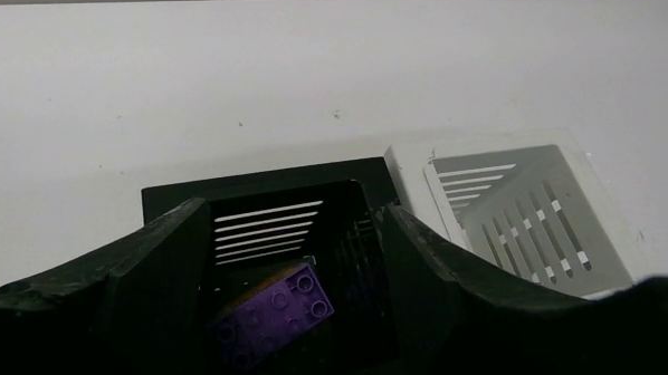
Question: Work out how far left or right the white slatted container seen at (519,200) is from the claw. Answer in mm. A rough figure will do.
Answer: Right by 127 mm.

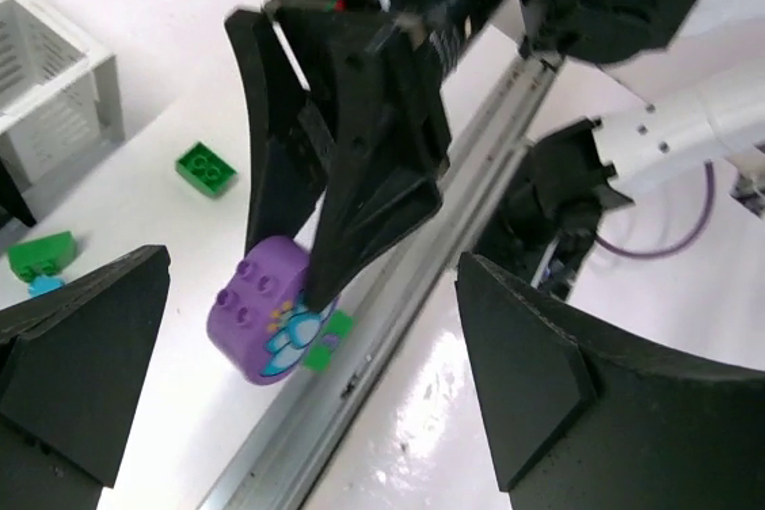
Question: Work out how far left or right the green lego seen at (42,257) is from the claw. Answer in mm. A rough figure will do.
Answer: Left by 220 mm.

